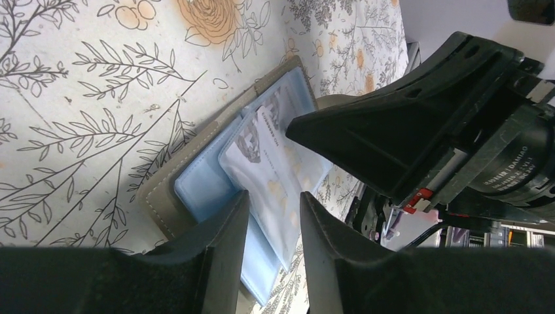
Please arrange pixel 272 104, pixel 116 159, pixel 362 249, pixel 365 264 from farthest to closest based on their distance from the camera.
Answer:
pixel 272 104
pixel 116 159
pixel 362 249
pixel 365 264

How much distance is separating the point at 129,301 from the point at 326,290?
0.170ft

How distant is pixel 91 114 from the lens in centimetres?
10.9

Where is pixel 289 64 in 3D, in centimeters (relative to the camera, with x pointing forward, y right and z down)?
(21.0, 0.8, -7.1)

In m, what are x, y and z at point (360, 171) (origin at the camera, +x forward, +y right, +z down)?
(0.187, 0.054, 0.007)

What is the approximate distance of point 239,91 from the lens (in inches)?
6.76

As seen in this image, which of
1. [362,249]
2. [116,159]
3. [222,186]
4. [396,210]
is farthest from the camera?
[396,210]

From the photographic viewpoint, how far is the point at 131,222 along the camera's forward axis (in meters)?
0.122

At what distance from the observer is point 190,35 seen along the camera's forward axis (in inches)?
5.62

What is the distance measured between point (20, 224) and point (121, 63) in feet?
0.228

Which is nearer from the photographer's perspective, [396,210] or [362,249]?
[362,249]

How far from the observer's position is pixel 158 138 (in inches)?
5.15

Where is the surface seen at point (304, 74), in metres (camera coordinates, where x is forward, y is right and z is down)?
(0.224, 0.020, -0.068)

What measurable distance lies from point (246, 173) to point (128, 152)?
60 millimetres

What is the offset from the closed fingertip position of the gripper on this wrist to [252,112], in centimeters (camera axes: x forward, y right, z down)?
(1.9, -1.3, -4.7)

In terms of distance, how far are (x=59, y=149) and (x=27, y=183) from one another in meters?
0.015

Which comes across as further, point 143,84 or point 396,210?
point 396,210

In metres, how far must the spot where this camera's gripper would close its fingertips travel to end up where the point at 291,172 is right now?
0.050

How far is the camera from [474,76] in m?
0.143

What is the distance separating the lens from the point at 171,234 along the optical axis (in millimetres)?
129

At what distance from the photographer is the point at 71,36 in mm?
103

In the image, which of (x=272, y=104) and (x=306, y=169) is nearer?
(x=272, y=104)

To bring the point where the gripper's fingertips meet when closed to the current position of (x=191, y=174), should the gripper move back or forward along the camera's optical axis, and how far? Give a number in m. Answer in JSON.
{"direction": "back", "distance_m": 0.019}

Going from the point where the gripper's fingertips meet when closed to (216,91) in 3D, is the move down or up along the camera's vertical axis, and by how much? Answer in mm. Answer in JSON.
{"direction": "up", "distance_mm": 57}

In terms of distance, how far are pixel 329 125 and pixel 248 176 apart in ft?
0.207

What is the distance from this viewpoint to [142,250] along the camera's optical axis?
0.415ft

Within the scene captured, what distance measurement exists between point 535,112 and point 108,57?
0.632ft
